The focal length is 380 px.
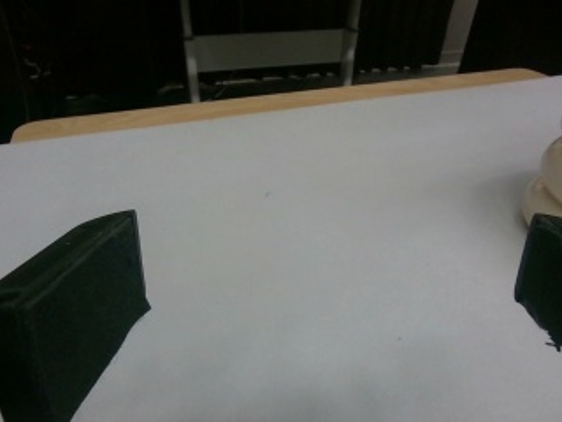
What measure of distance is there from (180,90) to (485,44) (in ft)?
4.346

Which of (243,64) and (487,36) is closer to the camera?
(487,36)

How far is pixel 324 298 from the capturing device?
222 mm

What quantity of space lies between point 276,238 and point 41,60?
184.0 centimetres

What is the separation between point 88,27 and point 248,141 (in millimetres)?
1572

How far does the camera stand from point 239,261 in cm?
24.5

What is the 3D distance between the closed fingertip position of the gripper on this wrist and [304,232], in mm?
155

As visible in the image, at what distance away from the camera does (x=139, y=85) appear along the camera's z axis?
1.672 metres

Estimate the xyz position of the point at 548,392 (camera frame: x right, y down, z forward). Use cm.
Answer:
(12.9, 8.8, 17.8)

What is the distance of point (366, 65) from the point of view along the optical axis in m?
2.382

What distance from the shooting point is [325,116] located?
0.427 meters

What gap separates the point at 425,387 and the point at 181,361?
0.393 feet

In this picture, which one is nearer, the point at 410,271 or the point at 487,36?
the point at 410,271

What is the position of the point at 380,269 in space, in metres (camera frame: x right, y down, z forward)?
(0.063, 0.037, 0.241)

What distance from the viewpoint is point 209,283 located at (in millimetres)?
230

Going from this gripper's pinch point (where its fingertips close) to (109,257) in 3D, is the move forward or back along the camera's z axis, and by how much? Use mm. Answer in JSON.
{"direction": "back", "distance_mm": 36}

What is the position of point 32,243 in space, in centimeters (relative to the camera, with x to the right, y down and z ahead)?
(-16.4, 2.1, 25.5)

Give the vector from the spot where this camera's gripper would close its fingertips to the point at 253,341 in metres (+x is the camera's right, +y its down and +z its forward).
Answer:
(-0.027, 0.060, 0.086)

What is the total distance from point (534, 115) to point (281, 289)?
0.410 meters

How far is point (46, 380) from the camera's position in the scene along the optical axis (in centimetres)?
6.0

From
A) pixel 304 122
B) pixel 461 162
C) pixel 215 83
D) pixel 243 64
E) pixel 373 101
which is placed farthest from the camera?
pixel 215 83

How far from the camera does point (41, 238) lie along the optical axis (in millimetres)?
259

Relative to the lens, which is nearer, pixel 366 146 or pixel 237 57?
pixel 366 146

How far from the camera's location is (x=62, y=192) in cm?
30.1

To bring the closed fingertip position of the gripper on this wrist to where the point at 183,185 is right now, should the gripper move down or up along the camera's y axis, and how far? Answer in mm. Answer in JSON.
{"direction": "up", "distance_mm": 28}

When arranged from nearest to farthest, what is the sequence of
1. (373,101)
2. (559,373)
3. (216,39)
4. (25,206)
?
(559,373) → (25,206) → (373,101) → (216,39)

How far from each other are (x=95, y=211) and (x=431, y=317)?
23.9cm
